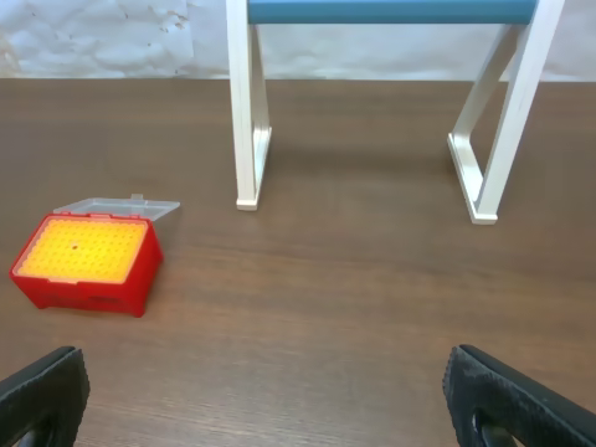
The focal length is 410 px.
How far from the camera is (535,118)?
63.8cm

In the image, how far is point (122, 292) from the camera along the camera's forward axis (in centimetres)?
36.9

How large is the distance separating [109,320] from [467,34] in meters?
0.664

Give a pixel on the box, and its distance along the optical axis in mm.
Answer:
(86, 260), 380 mm

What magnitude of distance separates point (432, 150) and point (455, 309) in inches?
10.10

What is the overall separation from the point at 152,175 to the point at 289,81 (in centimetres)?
31.5

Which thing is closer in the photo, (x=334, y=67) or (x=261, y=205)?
(x=261, y=205)

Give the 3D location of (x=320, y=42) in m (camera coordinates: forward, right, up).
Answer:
(0.687, 0.037, 0.303)

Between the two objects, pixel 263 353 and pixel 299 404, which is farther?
pixel 263 353

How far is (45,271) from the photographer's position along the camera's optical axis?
369 millimetres

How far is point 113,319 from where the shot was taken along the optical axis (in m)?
0.400

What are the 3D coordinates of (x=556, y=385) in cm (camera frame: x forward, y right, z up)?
(36.6, 22.2, -13.9)

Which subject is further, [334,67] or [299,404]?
[334,67]

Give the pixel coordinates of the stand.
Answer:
(255, 112)

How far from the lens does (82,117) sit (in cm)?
65.6

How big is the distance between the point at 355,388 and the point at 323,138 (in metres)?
0.369

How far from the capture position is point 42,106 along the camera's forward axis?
0.681m

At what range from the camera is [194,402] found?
0.347 m

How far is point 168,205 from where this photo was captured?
0.511 m
